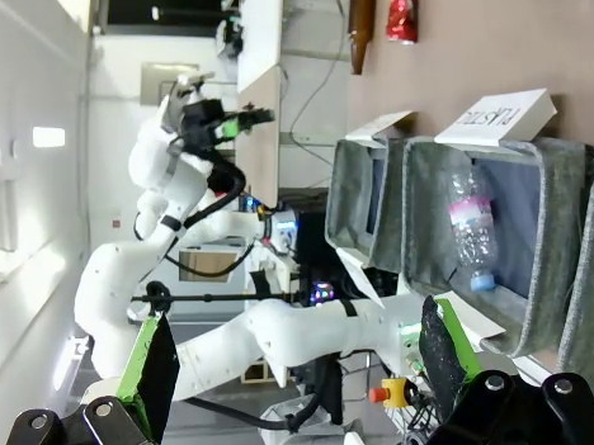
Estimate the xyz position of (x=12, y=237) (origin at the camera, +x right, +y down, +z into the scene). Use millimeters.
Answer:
(-1959, 116, 2779)

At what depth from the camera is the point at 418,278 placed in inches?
26.58

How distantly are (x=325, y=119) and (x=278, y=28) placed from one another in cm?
92.5

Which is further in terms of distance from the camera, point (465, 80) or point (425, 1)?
point (425, 1)

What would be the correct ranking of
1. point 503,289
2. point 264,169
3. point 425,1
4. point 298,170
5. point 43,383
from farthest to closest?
point 43,383
point 298,170
point 264,169
point 425,1
point 503,289

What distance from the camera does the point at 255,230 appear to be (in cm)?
205.2

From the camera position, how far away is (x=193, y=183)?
952 millimetres

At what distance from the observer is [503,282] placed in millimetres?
565

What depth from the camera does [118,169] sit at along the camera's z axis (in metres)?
5.368

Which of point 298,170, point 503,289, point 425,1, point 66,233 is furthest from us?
point 66,233

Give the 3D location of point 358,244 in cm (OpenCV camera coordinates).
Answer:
(12.9, 4.5, 96.4)

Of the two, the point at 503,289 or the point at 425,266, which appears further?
the point at 425,266

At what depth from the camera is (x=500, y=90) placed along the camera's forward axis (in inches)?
22.38

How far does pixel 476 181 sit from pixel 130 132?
5382 millimetres

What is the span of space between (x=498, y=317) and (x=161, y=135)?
69.6cm

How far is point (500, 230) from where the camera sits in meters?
0.558

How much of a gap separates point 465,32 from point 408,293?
590 mm

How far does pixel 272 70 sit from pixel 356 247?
125.6cm

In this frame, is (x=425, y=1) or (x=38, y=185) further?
(x=38, y=185)

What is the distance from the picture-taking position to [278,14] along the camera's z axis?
70.80 inches

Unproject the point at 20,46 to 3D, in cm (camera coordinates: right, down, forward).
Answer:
(-205.1, -131.1, 285.0)

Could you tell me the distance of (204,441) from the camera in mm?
3301

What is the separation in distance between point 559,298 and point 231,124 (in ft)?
2.060
